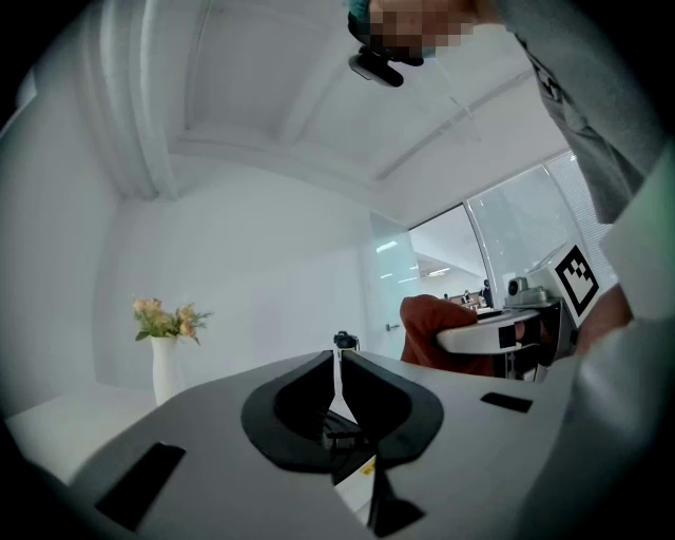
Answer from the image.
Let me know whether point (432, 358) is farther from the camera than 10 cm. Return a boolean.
True
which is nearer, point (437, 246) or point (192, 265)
Point (192, 265).
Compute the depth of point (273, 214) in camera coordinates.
Approximately 120 cm.
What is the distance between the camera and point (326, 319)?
Approximately 124 cm.
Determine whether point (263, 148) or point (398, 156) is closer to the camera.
Point (263, 148).
